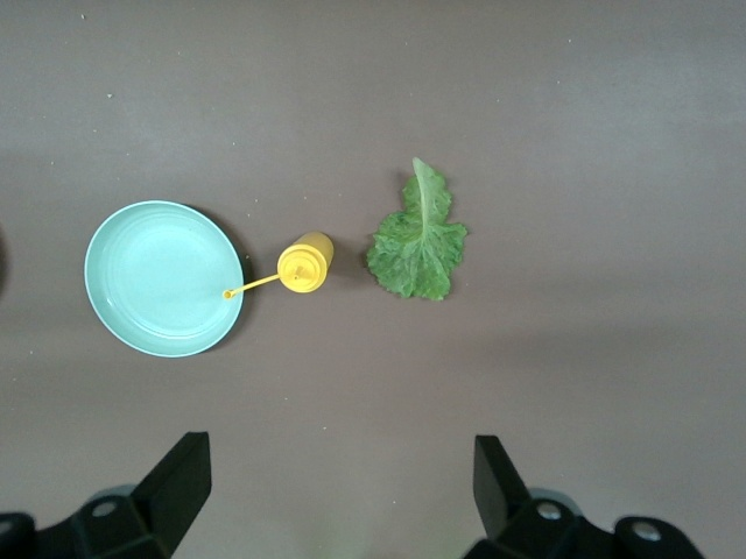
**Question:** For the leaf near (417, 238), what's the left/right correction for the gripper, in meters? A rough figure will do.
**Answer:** 0.06 meters to the right

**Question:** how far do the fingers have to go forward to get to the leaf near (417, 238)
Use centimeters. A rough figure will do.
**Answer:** 39 centimeters

